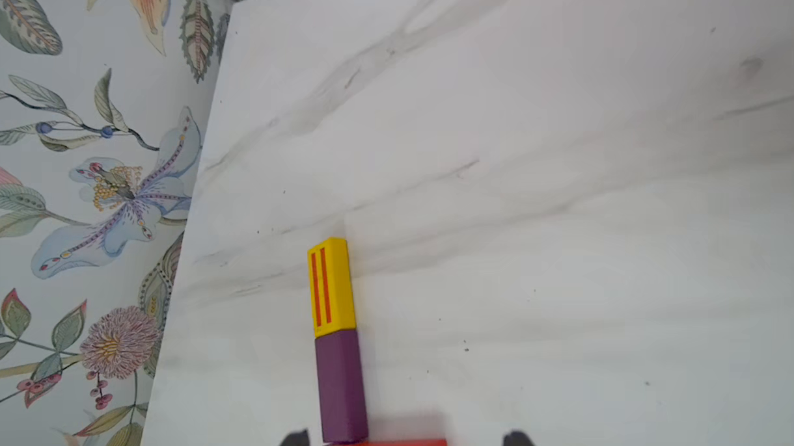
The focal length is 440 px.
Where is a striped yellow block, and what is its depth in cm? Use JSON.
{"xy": [327, 257], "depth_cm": 29.2}
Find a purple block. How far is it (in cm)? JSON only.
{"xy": [340, 382], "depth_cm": 26.7}
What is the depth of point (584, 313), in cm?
18.4
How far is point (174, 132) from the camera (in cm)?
54.4
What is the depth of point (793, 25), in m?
0.148
